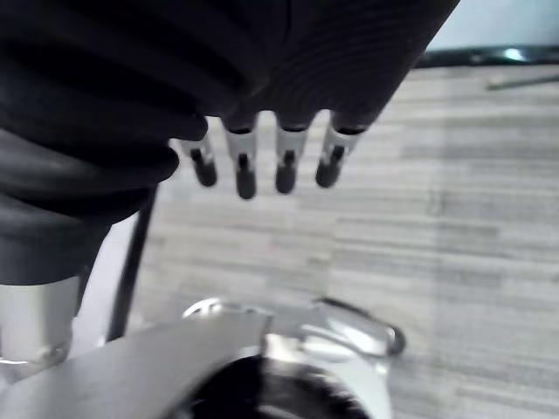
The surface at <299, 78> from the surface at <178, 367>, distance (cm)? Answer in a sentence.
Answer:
Measured in 3D, the distance from the surface at <299, 78> to the surface at <178, 367> is 16.3cm.
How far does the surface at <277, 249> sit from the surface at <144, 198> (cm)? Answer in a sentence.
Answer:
The direct distance between the surface at <144, 198> and the surface at <277, 249> works out to 53.0cm.
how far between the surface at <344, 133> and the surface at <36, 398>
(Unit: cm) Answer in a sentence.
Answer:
The distance separating the surface at <344, 133> and the surface at <36, 398> is roughly 20.1cm.
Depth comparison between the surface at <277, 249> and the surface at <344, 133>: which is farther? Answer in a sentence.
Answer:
In this photo, of the surface at <277, 249> and the surface at <344, 133>, the more distant one is the surface at <277, 249>.
